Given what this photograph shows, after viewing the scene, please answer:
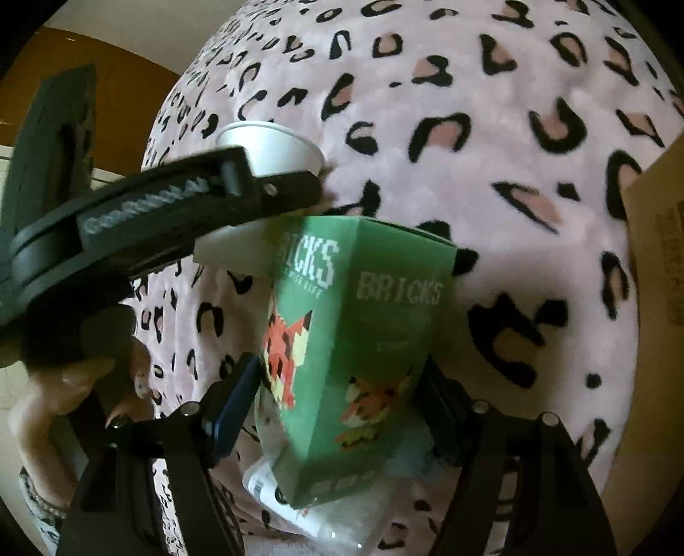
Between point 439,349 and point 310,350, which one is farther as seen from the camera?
point 439,349

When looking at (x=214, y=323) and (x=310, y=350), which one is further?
(x=214, y=323)

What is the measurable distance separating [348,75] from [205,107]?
7.65 inches

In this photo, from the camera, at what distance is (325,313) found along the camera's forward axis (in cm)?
7.6

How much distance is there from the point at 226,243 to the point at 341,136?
0.291ft

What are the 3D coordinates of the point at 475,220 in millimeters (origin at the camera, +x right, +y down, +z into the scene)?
(60, -28, 99)

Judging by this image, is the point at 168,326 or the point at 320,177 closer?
the point at 320,177

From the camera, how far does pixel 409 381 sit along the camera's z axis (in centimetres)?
8.9

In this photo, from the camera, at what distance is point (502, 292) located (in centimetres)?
9.2

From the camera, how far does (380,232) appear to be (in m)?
0.068

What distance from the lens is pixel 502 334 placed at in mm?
91

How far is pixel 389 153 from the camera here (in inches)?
4.72

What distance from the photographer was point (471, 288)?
0.099 meters

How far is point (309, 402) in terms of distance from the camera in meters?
0.079

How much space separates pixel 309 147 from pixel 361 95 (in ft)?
0.176

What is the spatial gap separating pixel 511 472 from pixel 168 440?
14.5 centimetres

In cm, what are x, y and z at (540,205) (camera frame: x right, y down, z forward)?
(8.9, -3.5, 8.4)

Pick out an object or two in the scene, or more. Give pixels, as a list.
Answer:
- white packet (308, 513)
